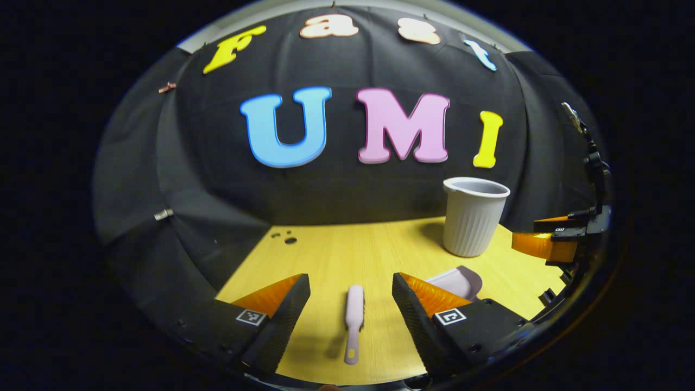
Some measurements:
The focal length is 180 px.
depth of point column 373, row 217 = 71 cm
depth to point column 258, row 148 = 55 cm
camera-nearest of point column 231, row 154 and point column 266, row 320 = point column 266, row 320
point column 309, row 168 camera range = 61 cm
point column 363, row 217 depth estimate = 71 cm
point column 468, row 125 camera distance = 52 cm
